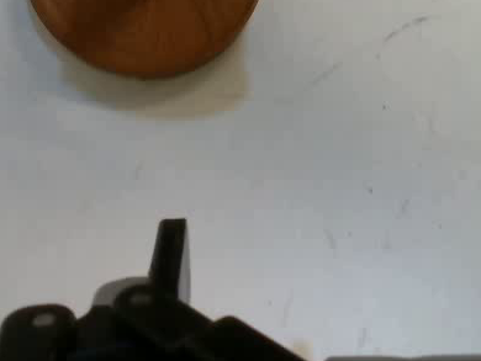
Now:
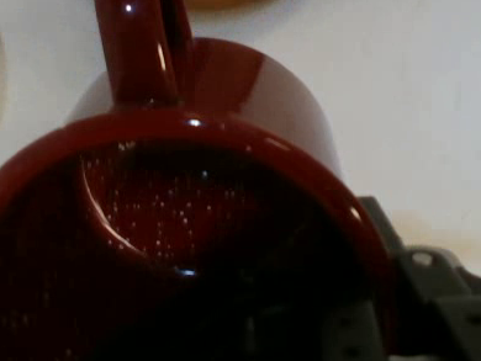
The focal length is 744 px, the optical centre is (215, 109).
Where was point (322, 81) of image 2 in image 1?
[185, 152]
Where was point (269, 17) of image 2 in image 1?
[159, 91]
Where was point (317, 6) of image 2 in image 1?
[200, 94]
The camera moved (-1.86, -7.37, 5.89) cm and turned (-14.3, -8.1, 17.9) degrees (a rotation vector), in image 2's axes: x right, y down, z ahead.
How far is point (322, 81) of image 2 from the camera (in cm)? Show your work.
In image 1: (185, 152)
Lens distortion: small
Without the rotation = (185, 152) rotated by (14.3, 8.1, -17.9) degrees = (275, -42)
Disparity in y = -42 - 81 = -123 px
Pixels from centre = -42 - 109 = -151 px
Depth = (focal length * move down - pixels from centre * move ahead) / disparity = (744 * (-7.37) - (-151) * 5.89) / (-123) = (-5483.28 - (-889.39)) / (-123) = -4593.89 / (-123) = 37.3 cm
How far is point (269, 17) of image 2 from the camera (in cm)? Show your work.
In image 1: (159, 91)
Lens distortion: small
Without the rotation = (159, 91) rotated by (14.3, 8.1, -17.9) degrees = (230, -95)
Disparity in y = -95 - 17 = -112 px
Pixels from centre = -95 - 109 = -204 px
Depth = (focal length * move down - pixels from centre * move ahead) / disparity = (744 * (-7.37) - (-204) * 5.89) / (-112) = (-5483.28 - (-1201.56)) / (-112) = -4281.72 / (-112) = 38.2 cm
